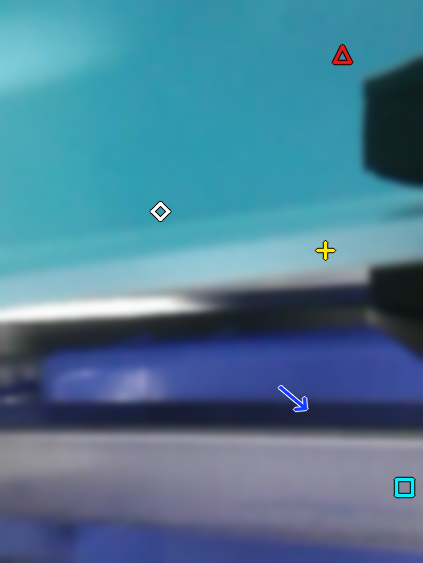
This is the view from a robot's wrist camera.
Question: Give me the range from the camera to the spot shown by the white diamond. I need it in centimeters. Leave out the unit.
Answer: 22.2

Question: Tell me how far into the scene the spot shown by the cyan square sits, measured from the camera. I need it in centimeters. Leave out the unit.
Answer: 28.5

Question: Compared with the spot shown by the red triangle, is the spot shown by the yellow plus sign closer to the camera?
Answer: yes

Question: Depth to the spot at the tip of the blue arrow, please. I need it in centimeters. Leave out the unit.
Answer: 31.8

